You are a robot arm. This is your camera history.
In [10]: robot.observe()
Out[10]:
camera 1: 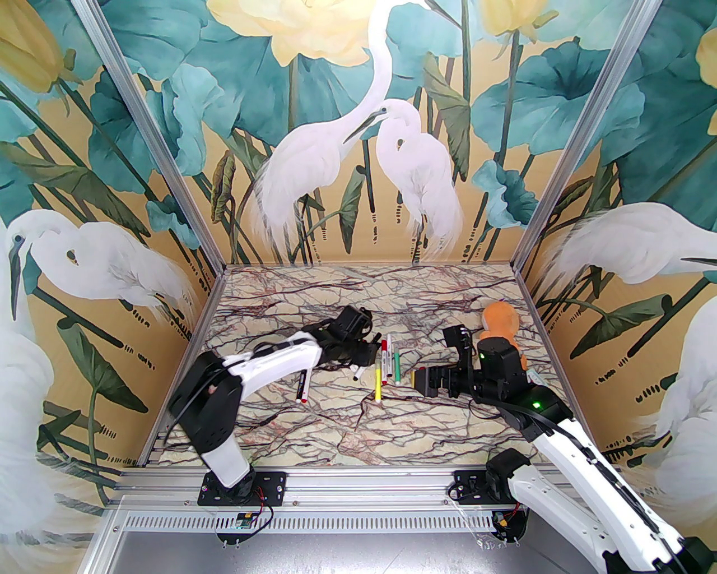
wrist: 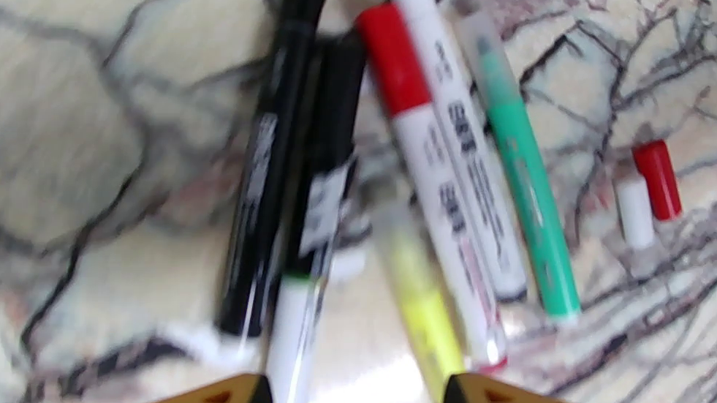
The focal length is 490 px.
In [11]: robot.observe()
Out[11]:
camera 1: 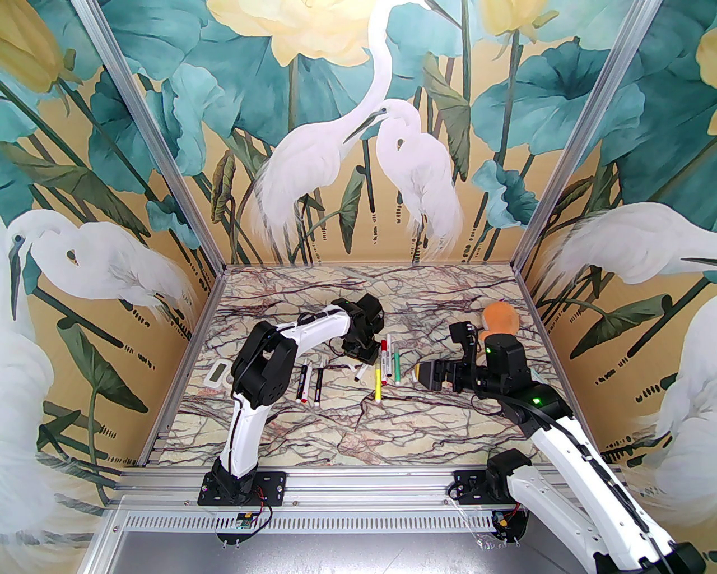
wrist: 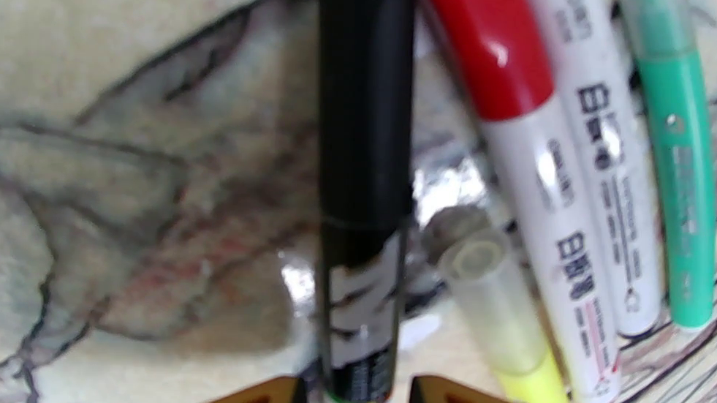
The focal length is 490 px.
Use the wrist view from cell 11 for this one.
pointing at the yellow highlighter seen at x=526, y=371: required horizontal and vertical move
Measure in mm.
right: 44, then down: 9
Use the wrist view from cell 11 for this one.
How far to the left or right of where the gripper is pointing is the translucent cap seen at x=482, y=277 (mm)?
right: 30
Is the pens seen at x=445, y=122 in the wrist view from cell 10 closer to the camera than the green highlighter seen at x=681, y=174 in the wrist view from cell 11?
No
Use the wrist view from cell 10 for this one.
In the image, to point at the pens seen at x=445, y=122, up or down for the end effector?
up
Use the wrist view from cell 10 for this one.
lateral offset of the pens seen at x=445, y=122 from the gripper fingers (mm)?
right: 39
